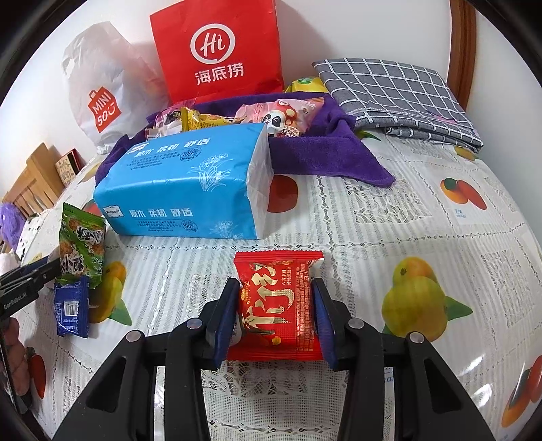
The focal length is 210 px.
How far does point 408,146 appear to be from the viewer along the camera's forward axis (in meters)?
0.24

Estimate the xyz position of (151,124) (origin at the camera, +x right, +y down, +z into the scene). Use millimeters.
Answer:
(-234, -200, 305)

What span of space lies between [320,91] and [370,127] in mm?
129

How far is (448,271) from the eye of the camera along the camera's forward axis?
0.386 ft

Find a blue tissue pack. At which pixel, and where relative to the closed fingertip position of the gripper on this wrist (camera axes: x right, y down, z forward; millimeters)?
(190, 187), offset (-55, -64, -7)

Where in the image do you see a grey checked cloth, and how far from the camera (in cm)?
(393,98), 28.1 cm

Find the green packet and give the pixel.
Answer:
(81, 244)

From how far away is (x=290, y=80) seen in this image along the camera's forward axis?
38.0 centimetres

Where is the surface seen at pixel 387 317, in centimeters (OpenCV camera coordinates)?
(6.8, 5.3, 10.6)

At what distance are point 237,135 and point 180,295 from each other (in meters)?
0.12

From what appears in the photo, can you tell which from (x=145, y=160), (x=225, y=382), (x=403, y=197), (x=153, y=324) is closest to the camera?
(x=225, y=382)

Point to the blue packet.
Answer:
(72,310)

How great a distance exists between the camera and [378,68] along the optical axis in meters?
0.30

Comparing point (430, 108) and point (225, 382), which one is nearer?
point (225, 382)

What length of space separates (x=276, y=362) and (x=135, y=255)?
0.15 meters

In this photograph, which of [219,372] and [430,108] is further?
[430,108]

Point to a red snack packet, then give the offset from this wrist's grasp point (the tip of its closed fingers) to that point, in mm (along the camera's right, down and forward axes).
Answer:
[278,305], offset (0, 0, -31)

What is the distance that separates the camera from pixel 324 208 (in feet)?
0.56

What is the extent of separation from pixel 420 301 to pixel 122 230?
255 mm

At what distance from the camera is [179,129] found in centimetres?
24.3

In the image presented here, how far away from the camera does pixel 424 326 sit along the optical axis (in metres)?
0.10

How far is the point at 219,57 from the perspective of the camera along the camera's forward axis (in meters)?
0.26
